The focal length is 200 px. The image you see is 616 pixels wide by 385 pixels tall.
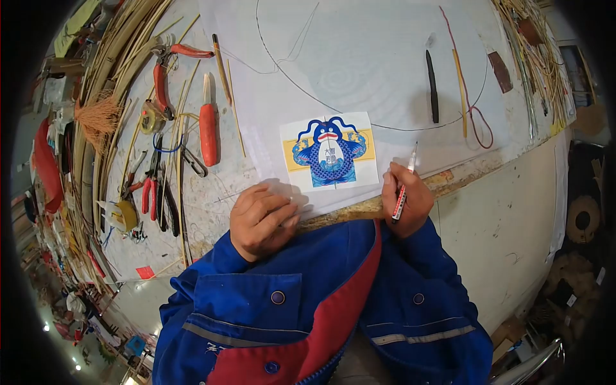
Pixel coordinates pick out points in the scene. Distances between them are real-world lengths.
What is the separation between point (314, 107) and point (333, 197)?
152 mm

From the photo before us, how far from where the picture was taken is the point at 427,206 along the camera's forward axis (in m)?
0.268

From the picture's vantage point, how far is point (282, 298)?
18.9cm

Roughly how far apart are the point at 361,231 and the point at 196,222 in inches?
12.86

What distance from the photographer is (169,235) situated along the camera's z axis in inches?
14.87

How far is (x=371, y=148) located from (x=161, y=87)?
0.432 meters

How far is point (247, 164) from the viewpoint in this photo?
12.86 inches

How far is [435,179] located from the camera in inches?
12.90

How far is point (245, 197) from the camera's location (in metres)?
0.284

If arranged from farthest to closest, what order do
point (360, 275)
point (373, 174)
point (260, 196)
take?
point (373, 174)
point (260, 196)
point (360, 275)

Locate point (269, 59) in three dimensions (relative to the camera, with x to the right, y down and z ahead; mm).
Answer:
(-76, -221, 274)

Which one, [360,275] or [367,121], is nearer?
[360,275]

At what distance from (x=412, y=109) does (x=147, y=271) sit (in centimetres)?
80.9

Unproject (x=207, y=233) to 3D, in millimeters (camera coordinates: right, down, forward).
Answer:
(-224, 88, 366)

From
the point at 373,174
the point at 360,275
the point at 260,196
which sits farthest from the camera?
the point at 373,174

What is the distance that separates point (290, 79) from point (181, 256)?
454mm

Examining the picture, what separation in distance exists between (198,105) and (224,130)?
0.254 feet

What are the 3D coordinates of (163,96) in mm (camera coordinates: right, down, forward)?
(-310, -193, 283)

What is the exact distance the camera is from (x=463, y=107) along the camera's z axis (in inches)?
11.20

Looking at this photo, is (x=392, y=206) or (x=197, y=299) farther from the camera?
(x=392, y=206)

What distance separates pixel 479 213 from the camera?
1127 millimetres

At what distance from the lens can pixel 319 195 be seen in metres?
0.333

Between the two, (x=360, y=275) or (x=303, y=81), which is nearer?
(x=360, y=275)
